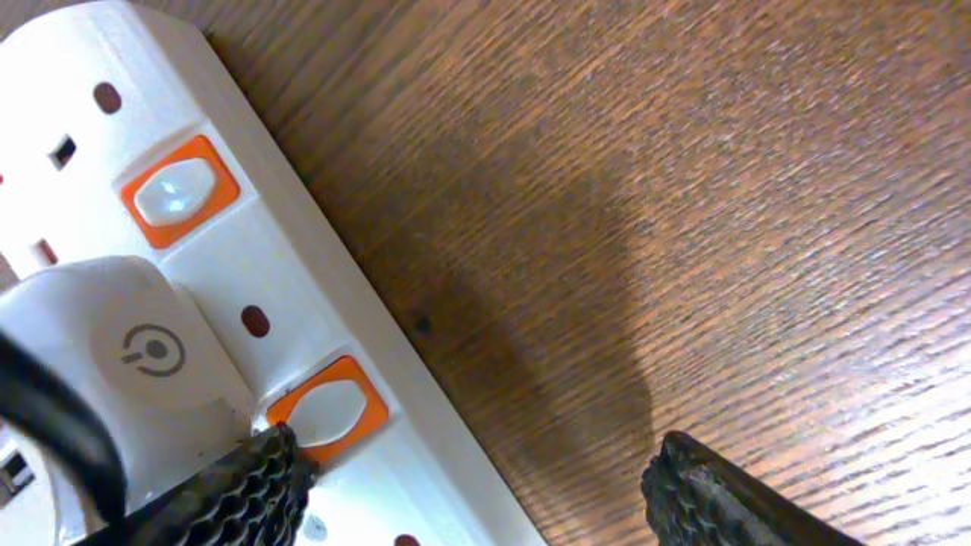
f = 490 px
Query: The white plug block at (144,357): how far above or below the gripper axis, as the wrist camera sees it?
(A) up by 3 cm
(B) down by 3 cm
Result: A
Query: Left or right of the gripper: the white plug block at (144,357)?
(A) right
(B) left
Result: B
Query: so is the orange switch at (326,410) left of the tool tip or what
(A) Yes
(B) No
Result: A
